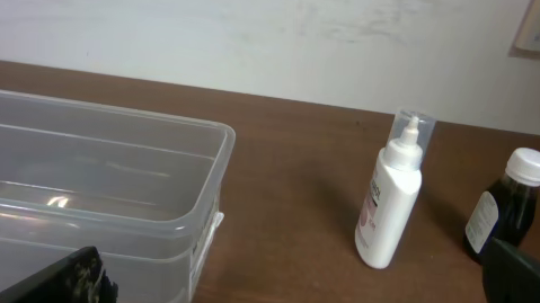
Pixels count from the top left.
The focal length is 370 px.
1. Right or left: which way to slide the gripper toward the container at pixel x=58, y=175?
It's left for the container at pixel x=58, y=175.
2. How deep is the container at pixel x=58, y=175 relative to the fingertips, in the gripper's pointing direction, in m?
0.230 meters more.
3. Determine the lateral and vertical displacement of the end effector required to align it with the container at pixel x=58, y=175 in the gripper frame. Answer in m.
In the end effector's frame, pointing the fingers straight at the container at pixel x=58, y=175 calls for a shift of 0.215 meters to the left and 0.112 meters down.
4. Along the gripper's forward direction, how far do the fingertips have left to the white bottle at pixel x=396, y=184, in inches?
Something like 6.6 inches.
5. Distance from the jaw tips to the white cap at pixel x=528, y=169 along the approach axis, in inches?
7.4 inches more.
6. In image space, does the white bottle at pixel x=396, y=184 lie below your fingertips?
Nope.
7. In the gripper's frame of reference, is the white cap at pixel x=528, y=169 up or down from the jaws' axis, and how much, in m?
For the arm to point straight at the white cap at pixel x=528, y=169, its up/down shift in gripper coordinates is 0.080 meters down.
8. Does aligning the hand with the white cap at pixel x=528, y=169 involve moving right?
Yep.
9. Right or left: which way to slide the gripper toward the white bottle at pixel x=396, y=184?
right
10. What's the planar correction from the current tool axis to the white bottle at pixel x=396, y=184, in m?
It's 0.089 meters to the right and 0.081 meters down.
